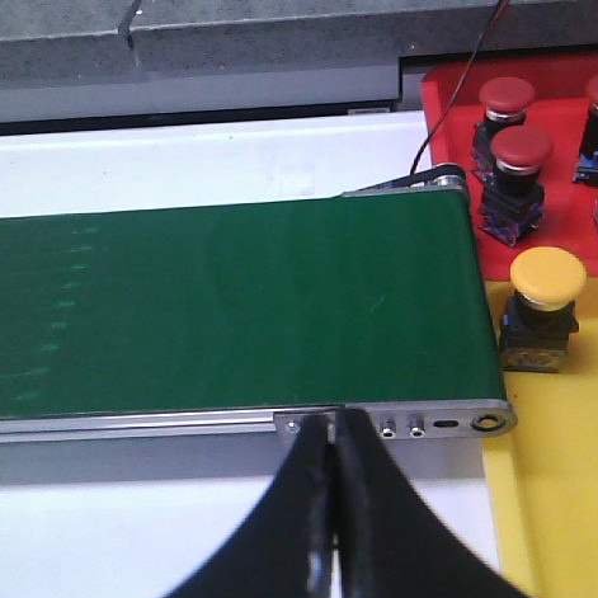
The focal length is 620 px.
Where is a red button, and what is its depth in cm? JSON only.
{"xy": [508, 94], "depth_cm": 43.2}
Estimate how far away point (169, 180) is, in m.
0.530
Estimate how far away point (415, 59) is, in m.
0.535
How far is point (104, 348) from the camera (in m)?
0.329
